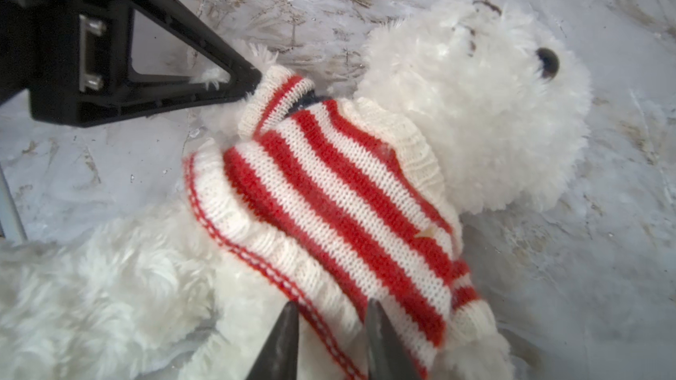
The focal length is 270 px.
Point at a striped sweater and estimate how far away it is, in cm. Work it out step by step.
Location: (321, 200)
Endpoints: (281, 290), (433, 155)
Apparent size = √((433 − 281)² + (290 − 155)²) = 203 px
Actual size ≈ 7.7 cm
Depth = focal length × actual size ÷ apparent size = 270 × 7.7 ÷ 203 = 10.2 cm
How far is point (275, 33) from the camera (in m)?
0.255
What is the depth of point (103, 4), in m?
0.099
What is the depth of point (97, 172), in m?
0.214
